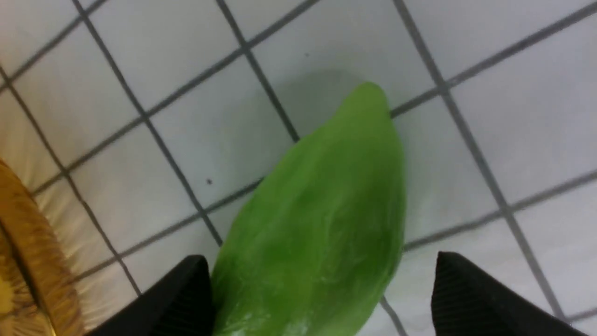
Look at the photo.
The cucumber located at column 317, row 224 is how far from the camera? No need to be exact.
4 in.

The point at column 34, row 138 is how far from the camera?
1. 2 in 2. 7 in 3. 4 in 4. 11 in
2. 7 in

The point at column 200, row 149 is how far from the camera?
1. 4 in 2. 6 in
2. 6 in

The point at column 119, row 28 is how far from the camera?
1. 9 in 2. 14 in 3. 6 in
3. 6 in

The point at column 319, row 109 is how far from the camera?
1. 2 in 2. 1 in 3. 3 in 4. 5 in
4. 5 in

